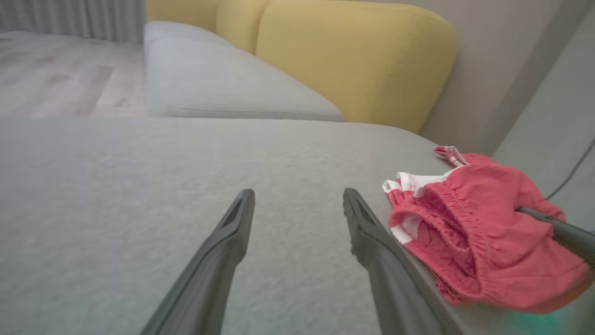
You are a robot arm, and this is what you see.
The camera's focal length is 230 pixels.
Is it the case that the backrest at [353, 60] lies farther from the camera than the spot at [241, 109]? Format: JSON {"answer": true}
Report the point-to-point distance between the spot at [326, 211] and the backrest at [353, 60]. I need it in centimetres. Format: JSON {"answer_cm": 74.6}
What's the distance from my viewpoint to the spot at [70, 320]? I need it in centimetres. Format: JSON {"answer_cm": 11.3}
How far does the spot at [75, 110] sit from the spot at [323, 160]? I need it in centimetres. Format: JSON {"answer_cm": 128.5}
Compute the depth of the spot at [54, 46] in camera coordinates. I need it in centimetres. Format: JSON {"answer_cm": 182.0}
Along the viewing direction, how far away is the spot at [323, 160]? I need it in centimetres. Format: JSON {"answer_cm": 31.7}
